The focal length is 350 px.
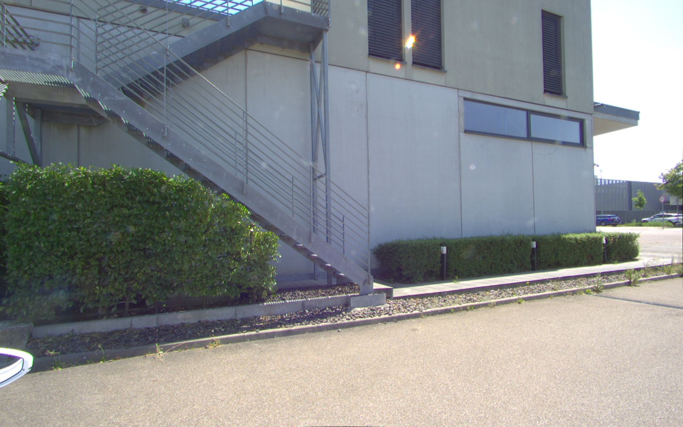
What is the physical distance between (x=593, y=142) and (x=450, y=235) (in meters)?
6.91

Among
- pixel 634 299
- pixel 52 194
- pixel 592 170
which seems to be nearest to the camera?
pixel 52 194

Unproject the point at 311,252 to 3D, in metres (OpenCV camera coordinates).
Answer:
(-0.56, 0.57, 6.52)

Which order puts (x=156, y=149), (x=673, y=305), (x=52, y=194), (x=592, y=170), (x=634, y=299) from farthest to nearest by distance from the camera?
(x=592, y=170) > (x=634, y=299) > (x=673, y=305) > (x=156, y=149) > (x=52, y=194)

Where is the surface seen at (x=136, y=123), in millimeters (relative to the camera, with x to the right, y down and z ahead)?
(-2689, -1209, 4562)

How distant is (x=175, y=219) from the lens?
182 inches

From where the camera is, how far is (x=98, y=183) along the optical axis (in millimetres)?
4334

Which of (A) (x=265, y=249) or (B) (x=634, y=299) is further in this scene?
(B) (x=634, y=299)

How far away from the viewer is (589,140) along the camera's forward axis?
39.1 feet

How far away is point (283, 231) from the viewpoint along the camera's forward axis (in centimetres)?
629

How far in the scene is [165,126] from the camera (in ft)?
15.3

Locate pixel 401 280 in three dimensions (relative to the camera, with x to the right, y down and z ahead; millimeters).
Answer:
(1288, 1268, 7553)

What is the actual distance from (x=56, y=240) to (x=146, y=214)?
0.99 metres

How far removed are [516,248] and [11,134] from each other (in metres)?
9.87

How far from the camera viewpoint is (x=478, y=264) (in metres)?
8.16

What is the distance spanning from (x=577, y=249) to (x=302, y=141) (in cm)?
797

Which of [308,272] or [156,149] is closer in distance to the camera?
[156,149]

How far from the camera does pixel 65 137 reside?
20.0 ft

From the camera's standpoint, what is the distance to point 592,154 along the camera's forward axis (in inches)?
471

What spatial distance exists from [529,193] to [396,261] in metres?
5.78

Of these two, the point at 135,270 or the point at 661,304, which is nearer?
the point at 135,270

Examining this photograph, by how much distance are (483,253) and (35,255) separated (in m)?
8.09

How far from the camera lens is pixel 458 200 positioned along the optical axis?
31.3ft
